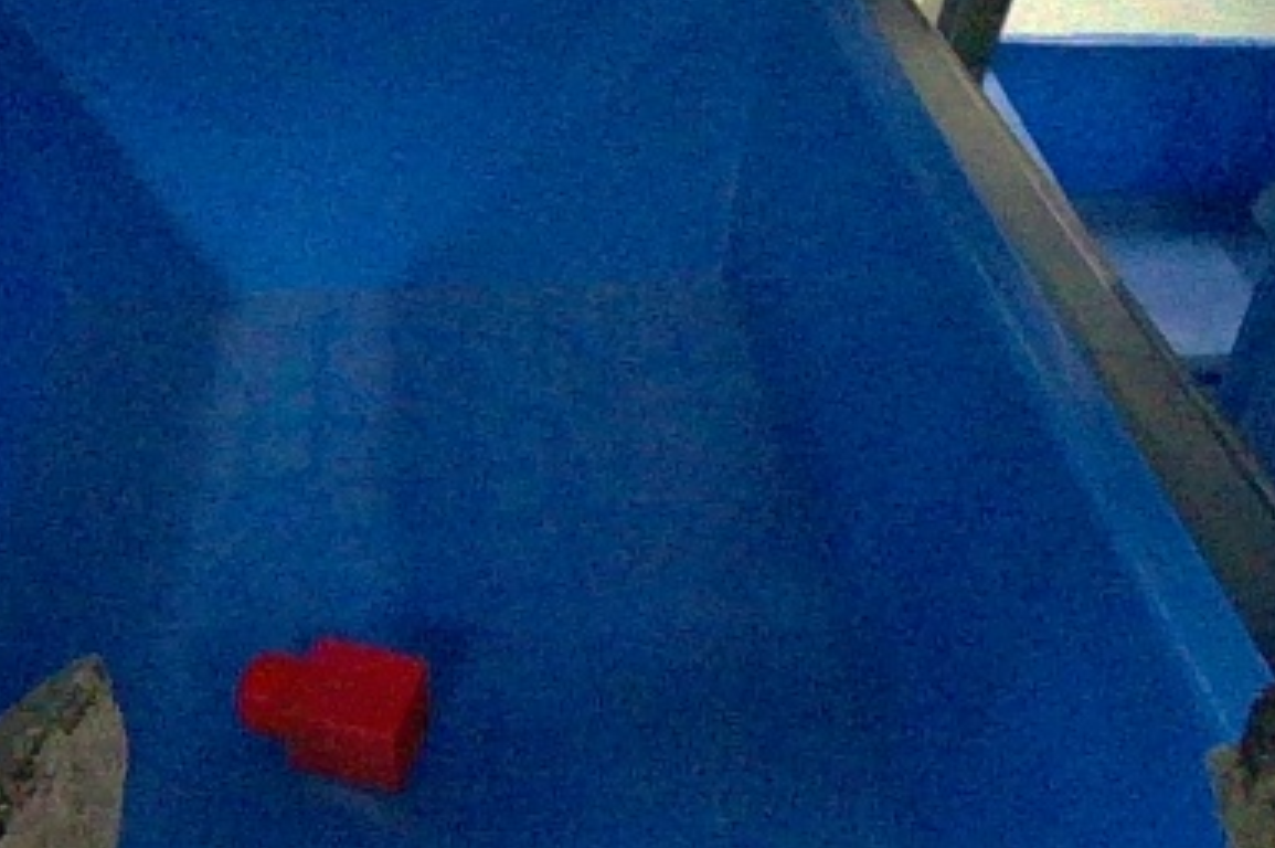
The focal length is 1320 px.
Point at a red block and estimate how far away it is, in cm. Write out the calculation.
Pixel: (339, 710)
Endpoints: (238, 680), (426, 733)
Span in the image = √((426 - 238)² + (733 - 680)²) = 195 px
Physical span ≈ 6.2 cm
Depth = focal length · physical span / span in the image = 1320 · 6.2 / 195 = 42.0 cm
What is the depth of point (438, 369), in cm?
59.3
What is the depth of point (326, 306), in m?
0.623
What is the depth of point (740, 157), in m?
0.607
